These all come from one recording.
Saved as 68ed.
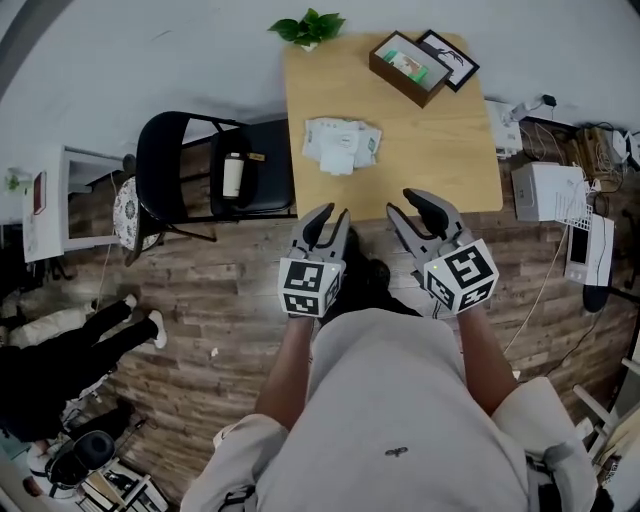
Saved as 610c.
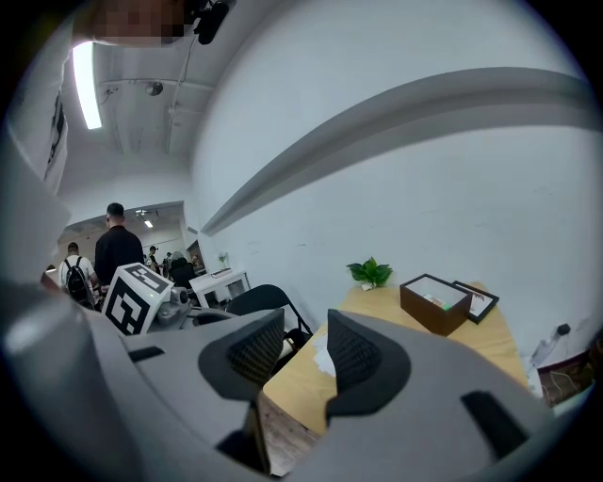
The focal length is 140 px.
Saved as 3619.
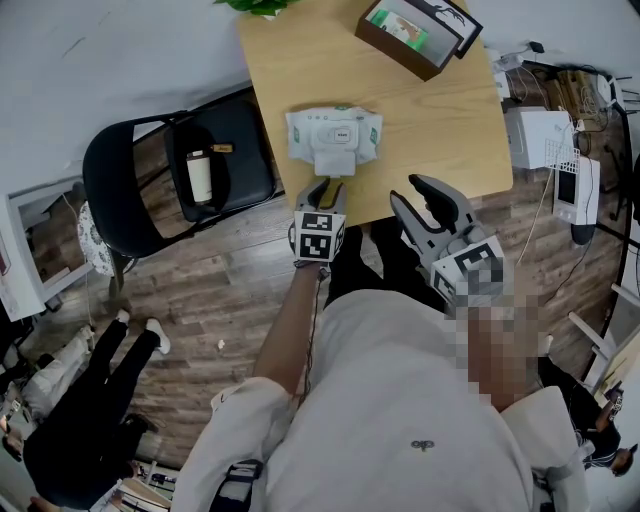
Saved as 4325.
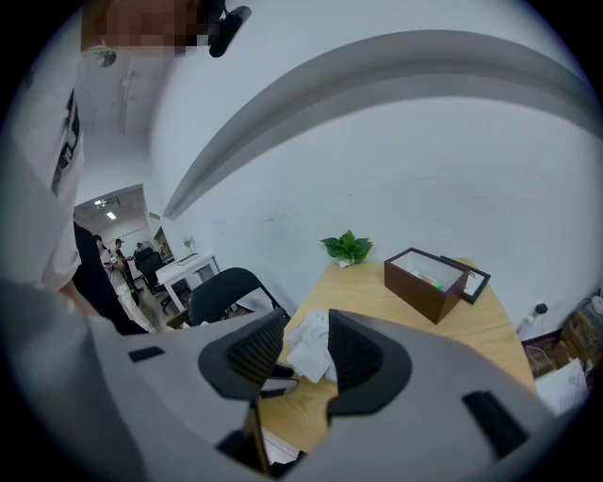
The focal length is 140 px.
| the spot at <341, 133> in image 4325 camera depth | 45.0 centimeters |
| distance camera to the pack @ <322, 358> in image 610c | 31.2 centimeters |
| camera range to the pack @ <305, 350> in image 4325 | 26.4 centimeters |
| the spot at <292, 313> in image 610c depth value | 122.2 centimeters |
